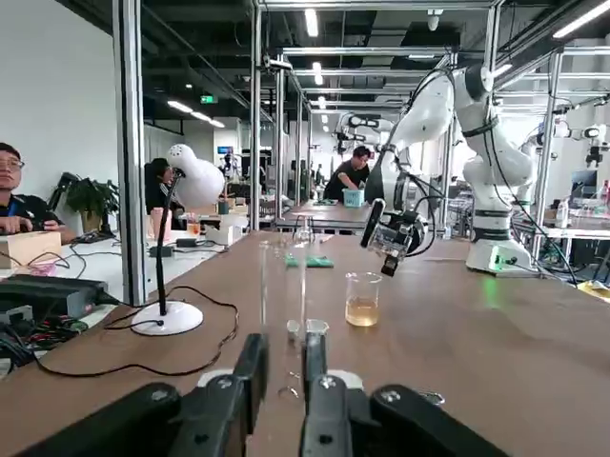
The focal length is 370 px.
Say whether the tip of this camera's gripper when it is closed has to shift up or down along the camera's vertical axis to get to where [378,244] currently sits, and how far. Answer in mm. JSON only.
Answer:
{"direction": "up", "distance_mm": 30}

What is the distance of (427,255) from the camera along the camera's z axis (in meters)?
1.501

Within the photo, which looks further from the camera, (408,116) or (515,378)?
(408,116)

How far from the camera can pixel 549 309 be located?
2.907 feet

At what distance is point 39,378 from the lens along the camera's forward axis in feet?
1.768

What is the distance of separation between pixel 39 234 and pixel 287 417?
123.4 centimetres

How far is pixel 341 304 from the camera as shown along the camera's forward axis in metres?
0.900

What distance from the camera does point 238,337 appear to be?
2.283 ft

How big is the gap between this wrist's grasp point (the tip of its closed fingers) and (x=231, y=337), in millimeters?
573

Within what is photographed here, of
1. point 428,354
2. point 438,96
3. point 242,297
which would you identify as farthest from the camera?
point 242,297

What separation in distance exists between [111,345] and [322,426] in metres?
0.686

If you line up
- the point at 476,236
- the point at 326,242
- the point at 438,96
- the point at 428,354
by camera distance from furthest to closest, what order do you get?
the point at 326,242 > the point at 476,236 > the point at 438,96 > the point at 428,354

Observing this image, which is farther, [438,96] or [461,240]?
[461,240]

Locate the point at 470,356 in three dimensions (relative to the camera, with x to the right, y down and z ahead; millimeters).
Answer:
(285, 214, 640)

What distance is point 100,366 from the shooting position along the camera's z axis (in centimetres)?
57.7

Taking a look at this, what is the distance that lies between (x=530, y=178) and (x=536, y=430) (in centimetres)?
90.8

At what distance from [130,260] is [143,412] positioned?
0.808 m

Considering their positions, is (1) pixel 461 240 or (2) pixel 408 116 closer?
(2) pixel 408 116

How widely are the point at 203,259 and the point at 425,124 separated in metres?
0.903

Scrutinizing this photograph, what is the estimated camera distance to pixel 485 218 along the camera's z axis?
123.8 centimetres

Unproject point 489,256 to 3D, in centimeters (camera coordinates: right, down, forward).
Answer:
(60.5, 7.6, 121.9)

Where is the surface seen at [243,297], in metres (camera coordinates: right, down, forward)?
(-0.159, 0.161, 0.932)

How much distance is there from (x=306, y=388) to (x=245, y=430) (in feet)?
0.079

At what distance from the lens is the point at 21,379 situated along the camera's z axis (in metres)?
0.535

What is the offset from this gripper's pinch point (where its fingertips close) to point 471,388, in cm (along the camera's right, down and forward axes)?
(25.1, 17.9, 38.6)

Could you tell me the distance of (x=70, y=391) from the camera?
50.9cm

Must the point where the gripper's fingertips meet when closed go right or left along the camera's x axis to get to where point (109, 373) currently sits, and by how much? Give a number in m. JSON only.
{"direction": "left", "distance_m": 0.291}
